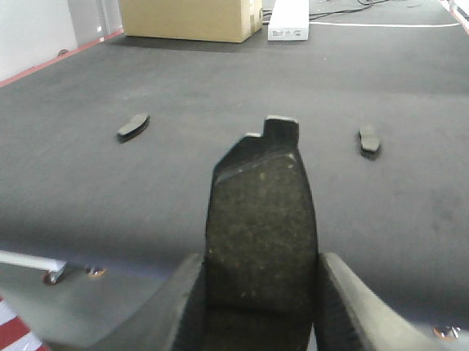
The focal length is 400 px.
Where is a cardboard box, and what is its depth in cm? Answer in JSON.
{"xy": [225, 20], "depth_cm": 135.5}
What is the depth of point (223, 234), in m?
0.116
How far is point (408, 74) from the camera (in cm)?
106.6
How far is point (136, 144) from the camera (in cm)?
76.0
